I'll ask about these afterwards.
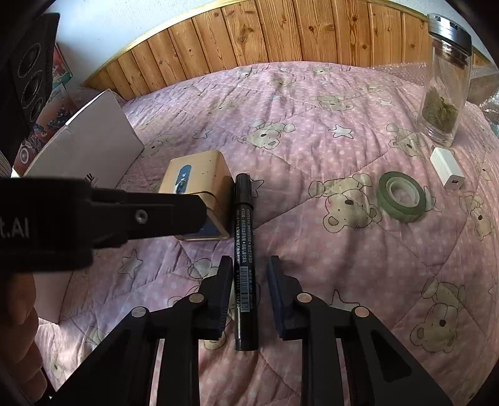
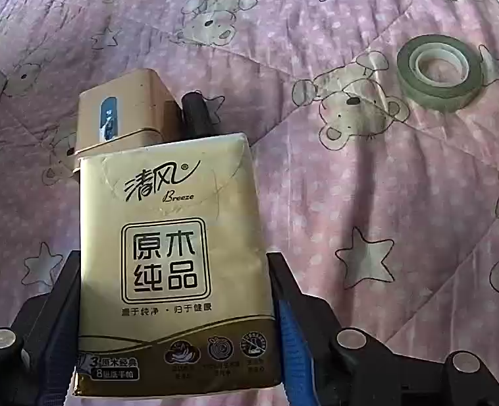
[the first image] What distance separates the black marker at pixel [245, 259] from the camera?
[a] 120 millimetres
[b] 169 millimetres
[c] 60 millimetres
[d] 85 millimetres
[a]

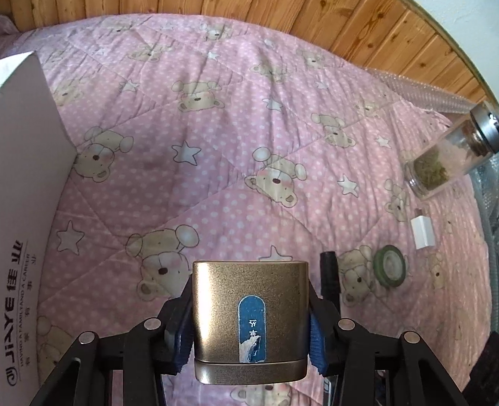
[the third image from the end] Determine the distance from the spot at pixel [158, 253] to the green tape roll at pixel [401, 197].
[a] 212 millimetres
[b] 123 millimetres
[a]

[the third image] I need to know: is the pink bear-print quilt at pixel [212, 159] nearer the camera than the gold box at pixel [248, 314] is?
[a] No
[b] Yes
[a]

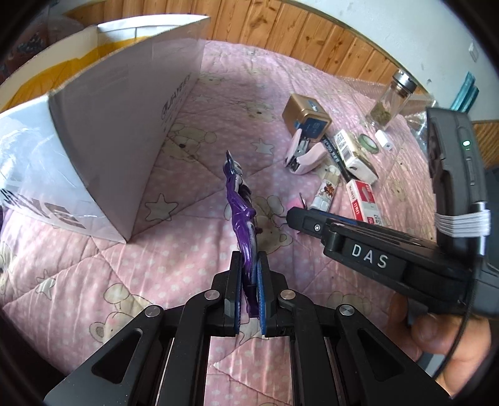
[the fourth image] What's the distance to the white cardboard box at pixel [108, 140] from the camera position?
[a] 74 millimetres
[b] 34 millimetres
[a]

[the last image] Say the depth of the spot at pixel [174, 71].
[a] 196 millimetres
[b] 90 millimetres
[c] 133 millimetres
[c]

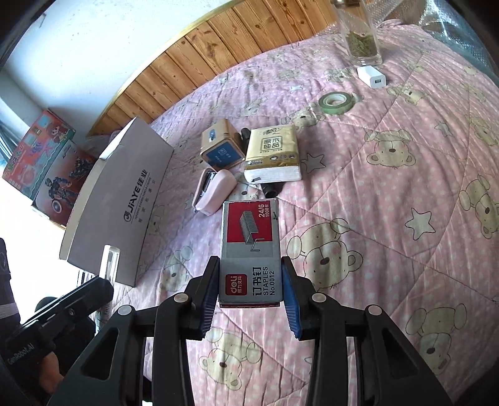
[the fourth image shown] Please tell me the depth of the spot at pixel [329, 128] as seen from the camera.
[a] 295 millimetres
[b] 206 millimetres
[a]

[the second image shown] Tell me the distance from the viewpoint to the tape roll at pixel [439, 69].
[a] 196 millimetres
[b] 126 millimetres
[a]

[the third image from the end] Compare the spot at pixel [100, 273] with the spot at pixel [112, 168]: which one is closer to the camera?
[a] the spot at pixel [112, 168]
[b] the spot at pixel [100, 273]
[b]

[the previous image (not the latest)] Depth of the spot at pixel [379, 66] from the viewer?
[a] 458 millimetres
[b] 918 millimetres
[a]

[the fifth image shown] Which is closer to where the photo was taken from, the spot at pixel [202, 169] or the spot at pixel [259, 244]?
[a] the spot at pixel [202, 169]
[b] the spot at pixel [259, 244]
[b]

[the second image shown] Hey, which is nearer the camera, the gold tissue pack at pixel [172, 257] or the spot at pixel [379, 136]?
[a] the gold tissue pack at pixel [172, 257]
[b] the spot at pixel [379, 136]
[a]

